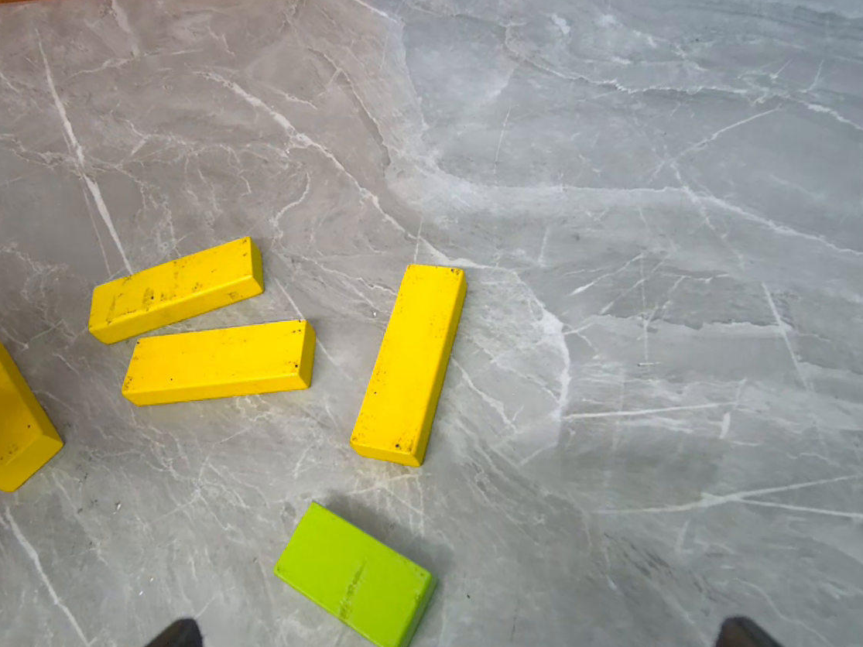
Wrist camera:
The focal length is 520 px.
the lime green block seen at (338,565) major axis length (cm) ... 5.9
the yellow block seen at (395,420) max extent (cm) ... 9.3
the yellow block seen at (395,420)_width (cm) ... 3.2
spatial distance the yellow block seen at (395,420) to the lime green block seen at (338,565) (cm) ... 5.8
